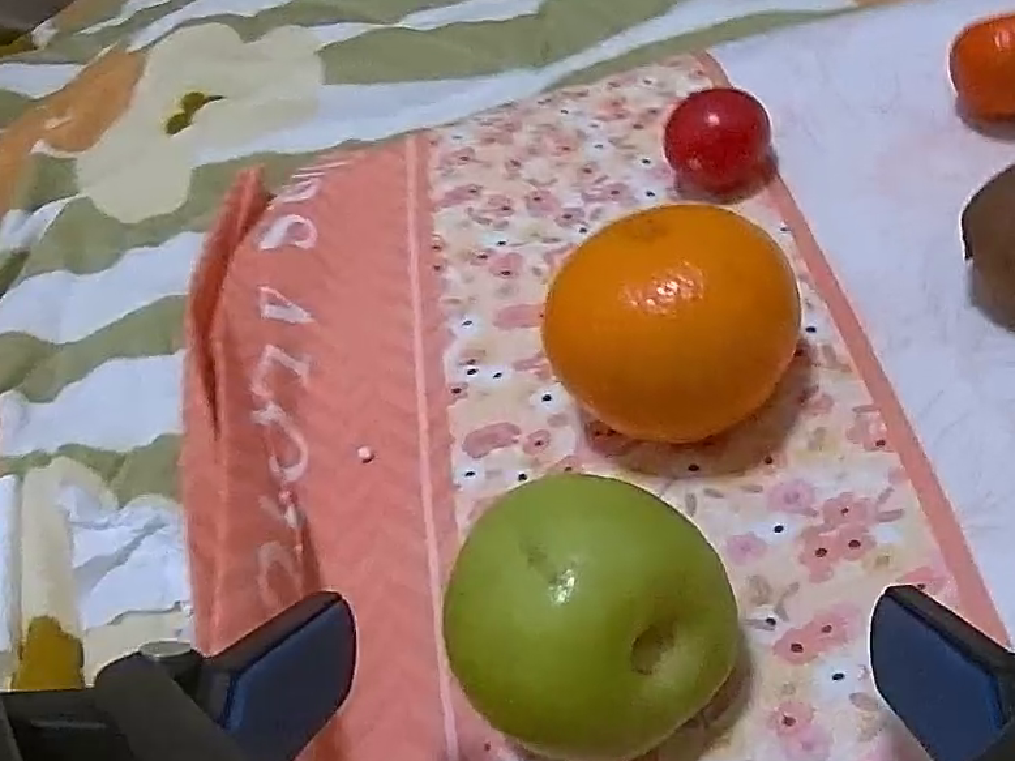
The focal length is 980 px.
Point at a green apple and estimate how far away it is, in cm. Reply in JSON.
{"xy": [589, 611], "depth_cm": 15.5}
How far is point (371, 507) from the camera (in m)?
0.236
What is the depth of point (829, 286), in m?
0.250
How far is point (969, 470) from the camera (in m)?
0.204
